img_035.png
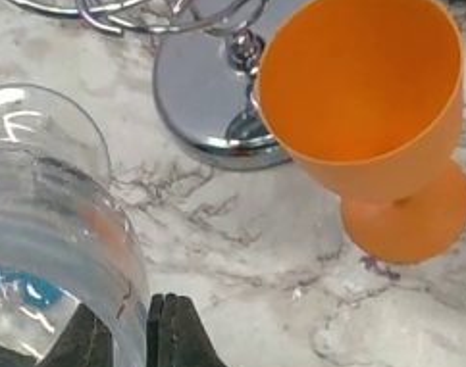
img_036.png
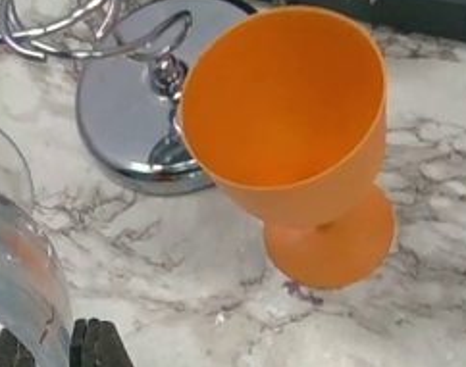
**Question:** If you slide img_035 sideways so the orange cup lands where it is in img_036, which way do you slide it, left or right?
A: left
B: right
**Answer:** A

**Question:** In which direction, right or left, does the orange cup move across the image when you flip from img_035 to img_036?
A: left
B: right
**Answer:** A

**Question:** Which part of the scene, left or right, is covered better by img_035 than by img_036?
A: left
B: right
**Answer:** A

